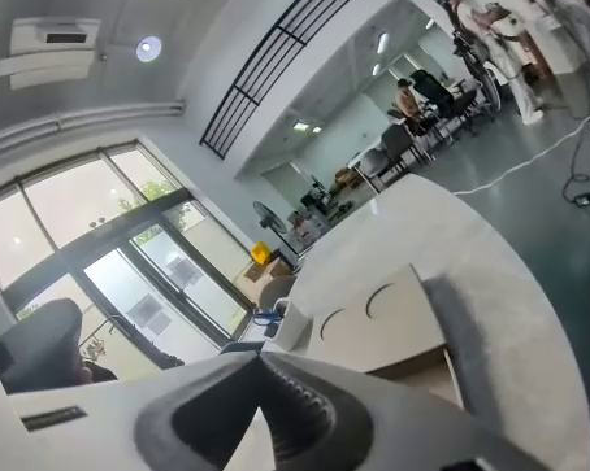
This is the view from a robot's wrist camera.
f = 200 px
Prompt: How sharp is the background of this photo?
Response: The background is rather soft and lacks fine detail.

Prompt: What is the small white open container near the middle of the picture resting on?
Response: It is resting on the pale table.

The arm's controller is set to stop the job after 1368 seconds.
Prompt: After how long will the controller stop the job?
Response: 1368 seconds

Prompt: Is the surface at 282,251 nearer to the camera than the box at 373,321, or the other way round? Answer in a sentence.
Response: That's the box at 373,321.

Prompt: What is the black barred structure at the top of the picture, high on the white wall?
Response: A metal railing

